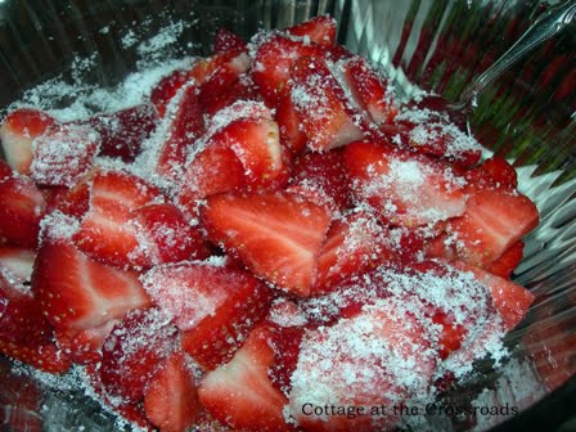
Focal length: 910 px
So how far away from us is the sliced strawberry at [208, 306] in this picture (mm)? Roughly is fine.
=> about 223 millimeters
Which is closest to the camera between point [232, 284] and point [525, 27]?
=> point [232, 284]
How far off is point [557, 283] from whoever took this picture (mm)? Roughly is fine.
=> about 253 millimeters
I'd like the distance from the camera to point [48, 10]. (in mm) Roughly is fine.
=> about 283 millimeters
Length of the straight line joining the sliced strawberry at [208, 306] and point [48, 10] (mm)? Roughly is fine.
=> about 118 millimeters
